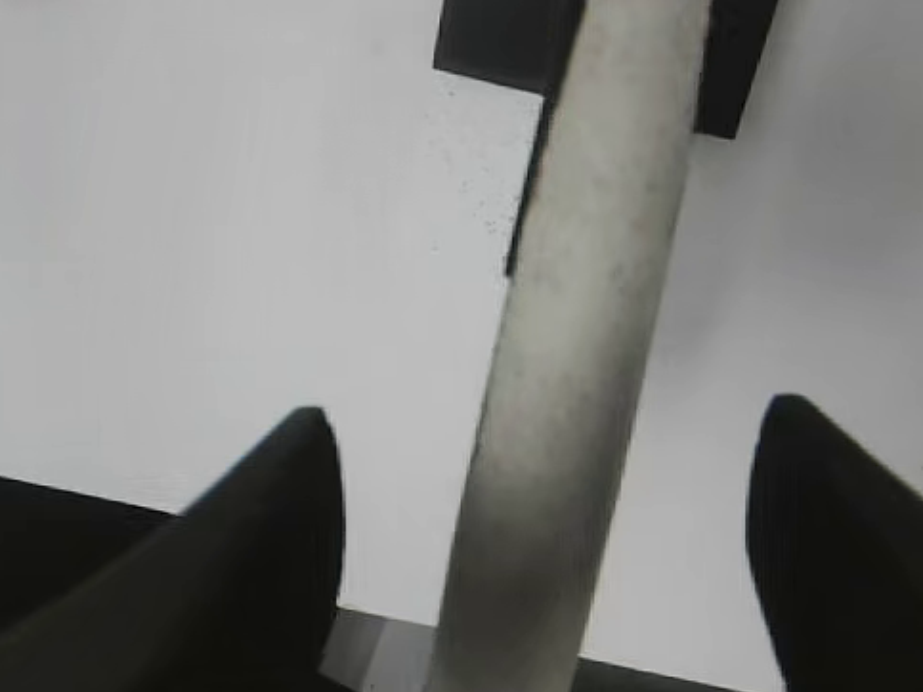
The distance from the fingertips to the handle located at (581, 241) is 0.037 meters.
